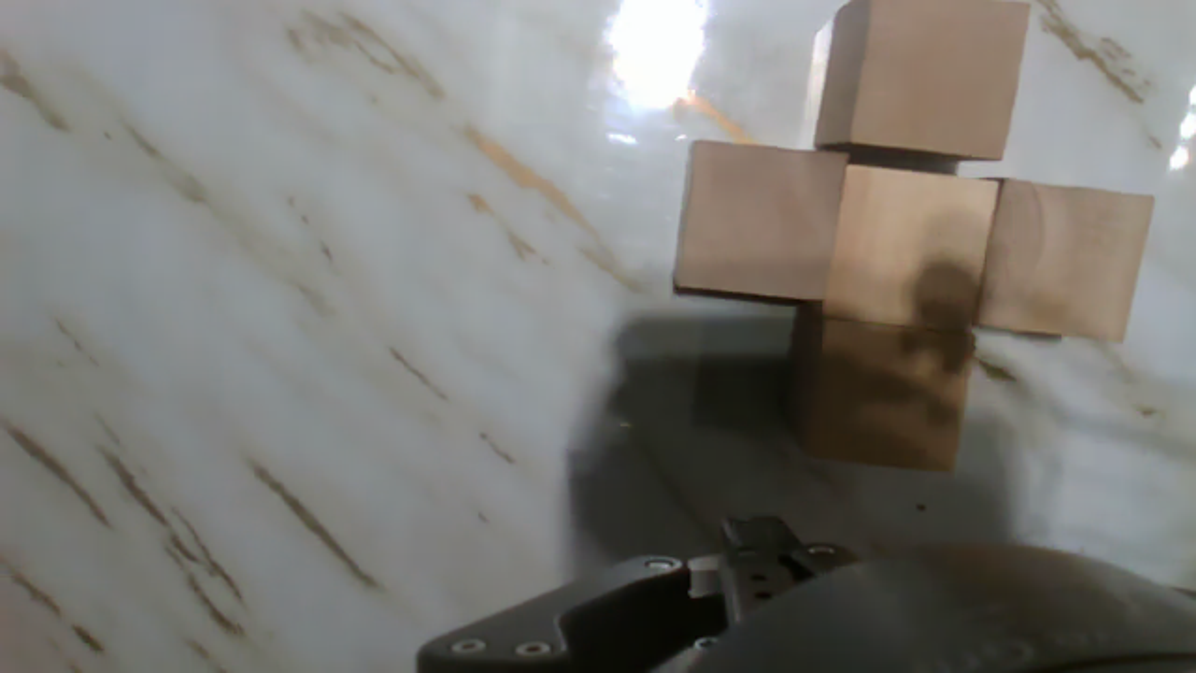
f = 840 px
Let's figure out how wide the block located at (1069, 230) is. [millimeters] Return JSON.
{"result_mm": 57}

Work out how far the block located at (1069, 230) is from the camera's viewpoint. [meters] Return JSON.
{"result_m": 0.327}

